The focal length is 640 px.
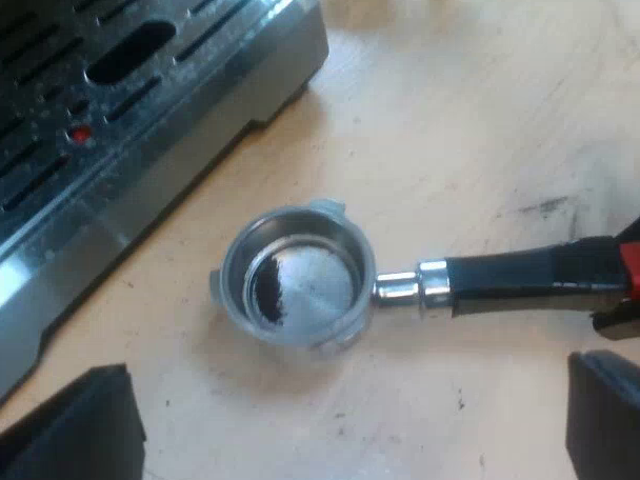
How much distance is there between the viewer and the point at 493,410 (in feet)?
0.960

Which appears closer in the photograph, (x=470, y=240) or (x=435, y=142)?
(x=470, y=240)

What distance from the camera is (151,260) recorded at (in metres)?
0.321

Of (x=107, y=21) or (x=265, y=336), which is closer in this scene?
(x=265, y=336)

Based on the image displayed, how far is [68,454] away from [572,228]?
318mm

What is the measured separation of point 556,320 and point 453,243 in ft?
0.214

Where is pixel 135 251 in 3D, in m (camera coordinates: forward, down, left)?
(0.323, 0.006, 0.092)

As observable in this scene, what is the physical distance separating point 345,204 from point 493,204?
84 mm

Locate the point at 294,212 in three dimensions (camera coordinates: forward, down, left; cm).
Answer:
(30.7, -1.3, 1.2)

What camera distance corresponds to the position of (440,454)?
0.279 metres

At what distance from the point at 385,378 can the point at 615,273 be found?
0.110 m

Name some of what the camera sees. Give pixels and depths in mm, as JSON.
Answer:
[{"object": "small red float", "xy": [81, 135], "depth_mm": 289}, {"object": "metal holder", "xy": [295, 282], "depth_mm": 306}, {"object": "wooden table", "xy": [463, 126], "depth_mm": 392}]

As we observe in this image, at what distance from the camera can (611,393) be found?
0.326 ft

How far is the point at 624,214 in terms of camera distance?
0.364 metres

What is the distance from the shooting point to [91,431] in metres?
0.101

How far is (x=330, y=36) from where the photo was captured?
1.404 feet

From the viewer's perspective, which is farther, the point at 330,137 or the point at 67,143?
the point at 330,137

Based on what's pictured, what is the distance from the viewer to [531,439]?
28.7 centimetres
